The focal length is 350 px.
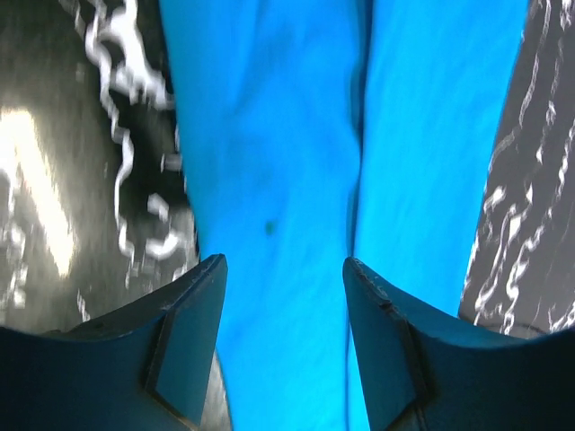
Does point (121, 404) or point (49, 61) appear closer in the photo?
point (121, 404)

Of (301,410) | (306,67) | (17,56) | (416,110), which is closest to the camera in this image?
(17,56)

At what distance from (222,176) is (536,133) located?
240mm

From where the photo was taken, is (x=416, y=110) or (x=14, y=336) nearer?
(x=14, y=336)

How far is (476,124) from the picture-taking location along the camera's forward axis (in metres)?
0.219

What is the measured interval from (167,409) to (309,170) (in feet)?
0.423

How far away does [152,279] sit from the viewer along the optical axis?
179 mm

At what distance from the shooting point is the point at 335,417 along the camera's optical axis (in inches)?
11.75

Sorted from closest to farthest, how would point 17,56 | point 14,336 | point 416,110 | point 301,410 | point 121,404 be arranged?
point 14,336 → point 121,404 → point 17,56 → point 416,110 → point 301,410

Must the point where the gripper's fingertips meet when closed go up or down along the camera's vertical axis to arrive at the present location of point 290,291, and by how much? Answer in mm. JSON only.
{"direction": "down", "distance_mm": 25}

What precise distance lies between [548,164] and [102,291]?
13.08 inches

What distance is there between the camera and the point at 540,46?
0.225 metres

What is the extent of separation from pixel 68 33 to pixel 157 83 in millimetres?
33

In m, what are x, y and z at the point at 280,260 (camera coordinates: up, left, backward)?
(-0.024, 0.005, -0.200)

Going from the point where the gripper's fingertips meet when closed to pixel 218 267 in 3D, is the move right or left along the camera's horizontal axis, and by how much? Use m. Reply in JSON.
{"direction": "left", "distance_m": 0.024}

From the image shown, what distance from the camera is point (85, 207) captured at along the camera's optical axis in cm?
15.2

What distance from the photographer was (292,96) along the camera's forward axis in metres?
0.161

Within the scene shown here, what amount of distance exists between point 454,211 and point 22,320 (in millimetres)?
259

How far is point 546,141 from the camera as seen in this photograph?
268mm

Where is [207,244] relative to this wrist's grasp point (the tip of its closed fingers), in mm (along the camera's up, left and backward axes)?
(6, 40, -33)

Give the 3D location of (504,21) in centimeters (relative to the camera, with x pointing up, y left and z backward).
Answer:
(11.0, -12.1, -19.4)

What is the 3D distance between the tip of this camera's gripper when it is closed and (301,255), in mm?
55

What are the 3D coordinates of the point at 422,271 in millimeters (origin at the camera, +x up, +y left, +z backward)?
(-39, -99, -258)

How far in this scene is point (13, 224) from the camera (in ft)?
0.469

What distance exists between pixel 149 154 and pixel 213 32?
0.189 ft

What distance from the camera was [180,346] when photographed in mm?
88

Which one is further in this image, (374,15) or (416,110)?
(416,110)
